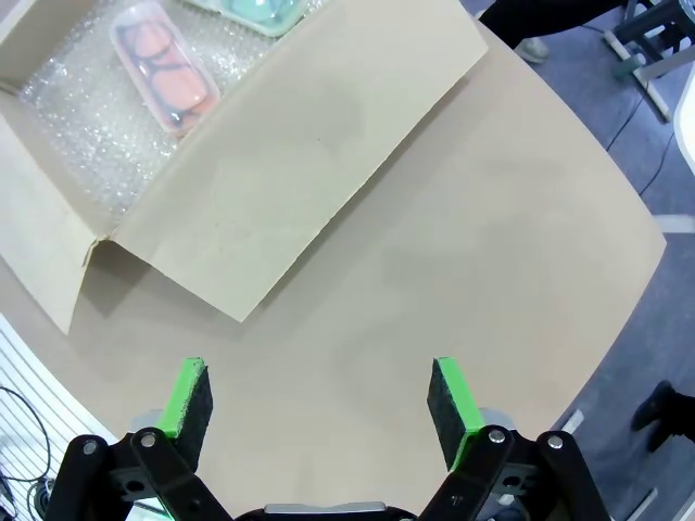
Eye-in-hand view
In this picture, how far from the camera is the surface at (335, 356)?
Looks like 14.3 inches.
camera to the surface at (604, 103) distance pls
It's 50.9 inches away.
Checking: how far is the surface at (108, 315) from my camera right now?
Estimated at 13.4 inches.
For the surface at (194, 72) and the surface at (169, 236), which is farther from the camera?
It would be the surface at (194, 72).
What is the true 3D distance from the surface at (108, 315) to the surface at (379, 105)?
The distance is about 12.7 inches.
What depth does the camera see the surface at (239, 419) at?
It's about 14.1 inches away.
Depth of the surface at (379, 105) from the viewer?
I'd say 11.6 inches.
